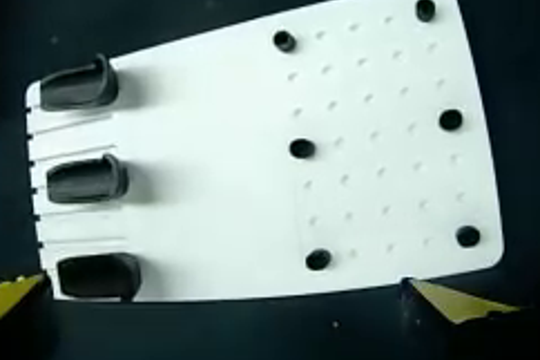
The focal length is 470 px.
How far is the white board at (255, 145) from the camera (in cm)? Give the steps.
Real span ≈ 16.0 cm
Edges: (235, 25), (281, 296)
Span in pixels = √((281 - 235)² + (296 - 25)²) = 275 px
Depth = focal length × real span / span in pixels = 470 × 16.0 / 275 = 27.3 cm
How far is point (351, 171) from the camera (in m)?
0.243
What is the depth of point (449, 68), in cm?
22.9
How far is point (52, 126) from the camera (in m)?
0.323
